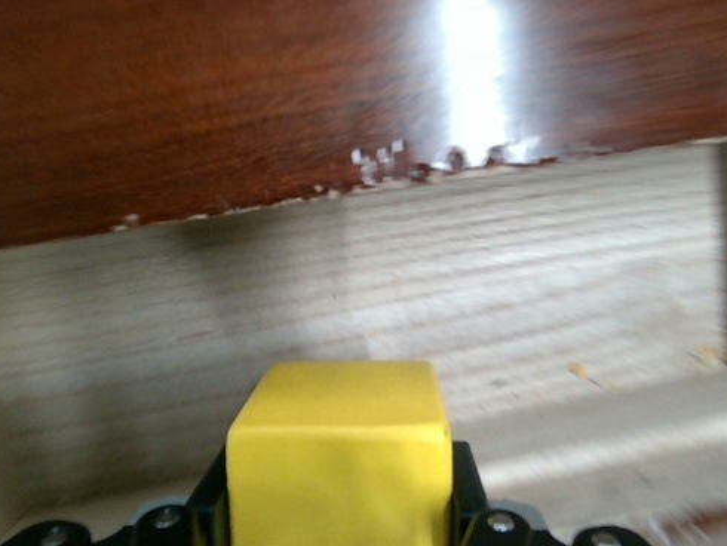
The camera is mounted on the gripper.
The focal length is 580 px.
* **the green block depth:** Not in frame
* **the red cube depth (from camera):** No red cube in this image
* **the yellow block camera depth:** 13.0 cm
* **depth at the surface at [382, 439]:** 12.8 cm
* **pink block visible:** 0
